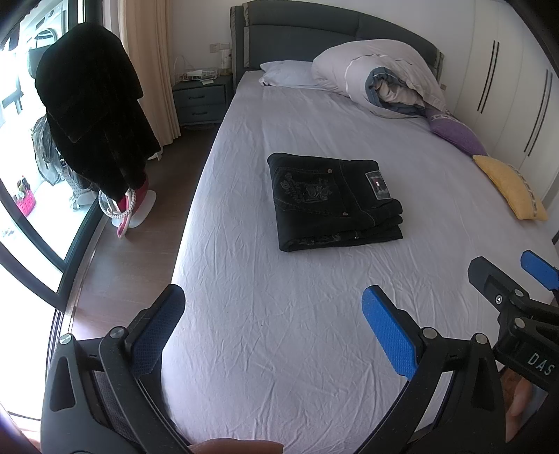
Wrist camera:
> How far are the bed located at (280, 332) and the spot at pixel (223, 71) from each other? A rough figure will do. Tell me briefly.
The distance is about 208 centimetres.
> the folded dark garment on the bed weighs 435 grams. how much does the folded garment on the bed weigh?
it weighs 435 grams.
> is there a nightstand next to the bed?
yes, there's a dark one with drawers beside the headboard.
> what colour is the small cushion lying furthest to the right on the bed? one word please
yellow
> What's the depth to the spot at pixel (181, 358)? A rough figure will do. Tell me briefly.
About 23 centimetres.
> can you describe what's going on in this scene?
it's a bedroom seen from above a bed, with robot gripper parts in the foreground. a folded dark garment lies on the pale bed cover, with bedding and cushions towards the headboard. there's a nightstand, a curtain and some hanging clothes on the left, and white wardrobe doors on the right.
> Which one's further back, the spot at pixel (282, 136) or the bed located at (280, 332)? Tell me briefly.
The spot at pixel (282, 136) is farther.
